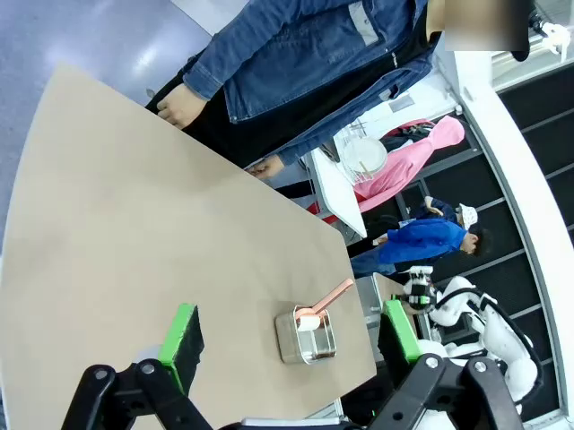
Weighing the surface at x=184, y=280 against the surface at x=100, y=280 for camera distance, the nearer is the surface at x=100, y=280.
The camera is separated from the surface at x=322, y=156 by 1.54 m.
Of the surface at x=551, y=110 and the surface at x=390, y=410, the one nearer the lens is the surface at x=390, y=410.
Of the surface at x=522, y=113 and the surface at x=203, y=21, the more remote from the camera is the surface at x=522, y=113.
